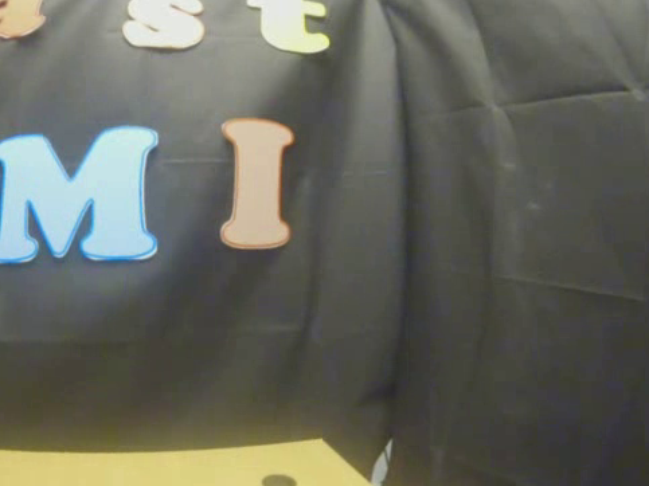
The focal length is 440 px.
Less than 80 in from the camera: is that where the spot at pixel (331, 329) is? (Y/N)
Y.
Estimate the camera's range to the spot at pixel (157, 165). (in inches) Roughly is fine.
31
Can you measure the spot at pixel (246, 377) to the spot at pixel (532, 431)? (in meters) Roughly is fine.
0.59
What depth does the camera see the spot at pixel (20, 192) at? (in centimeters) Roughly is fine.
68
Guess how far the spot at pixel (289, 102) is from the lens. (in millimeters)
945
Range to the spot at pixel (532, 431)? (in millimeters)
666
